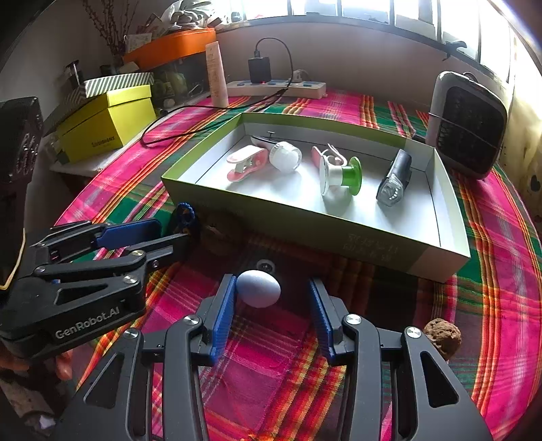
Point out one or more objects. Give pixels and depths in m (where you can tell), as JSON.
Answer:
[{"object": "small button", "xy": [266, 265], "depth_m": 0.127}, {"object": "heater", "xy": [468, 125]}, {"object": "tube", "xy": [216, 74], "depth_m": 0.311}, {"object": "pale egg", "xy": [258, 288], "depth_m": 0.109}, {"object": "shallow green box", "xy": [305, 217], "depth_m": 0.122}, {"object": "black bike light", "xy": [394, 179], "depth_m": 0.143}]

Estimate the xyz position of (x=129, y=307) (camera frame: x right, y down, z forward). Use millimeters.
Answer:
(-60, 34, 71)

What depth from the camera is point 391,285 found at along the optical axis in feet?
0.389

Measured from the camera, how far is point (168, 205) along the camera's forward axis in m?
0.189

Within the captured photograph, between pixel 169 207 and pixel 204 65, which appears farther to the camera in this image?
pixel 204 65

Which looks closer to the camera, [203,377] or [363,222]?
[203,377]

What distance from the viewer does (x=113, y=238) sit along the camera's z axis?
0.414 feet

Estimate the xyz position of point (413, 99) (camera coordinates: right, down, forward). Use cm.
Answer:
(38.2, -33.9, 37.4)

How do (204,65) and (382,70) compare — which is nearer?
(382,70)

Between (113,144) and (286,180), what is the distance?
391 mm

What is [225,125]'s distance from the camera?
0.215m

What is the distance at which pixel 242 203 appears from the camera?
13.6 centimetres

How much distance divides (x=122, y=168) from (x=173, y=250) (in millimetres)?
245

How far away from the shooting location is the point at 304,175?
0.194 meters

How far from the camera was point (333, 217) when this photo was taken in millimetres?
112

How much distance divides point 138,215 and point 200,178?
0.077 metres

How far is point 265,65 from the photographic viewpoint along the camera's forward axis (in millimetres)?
375

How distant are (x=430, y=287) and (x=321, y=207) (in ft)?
0.353
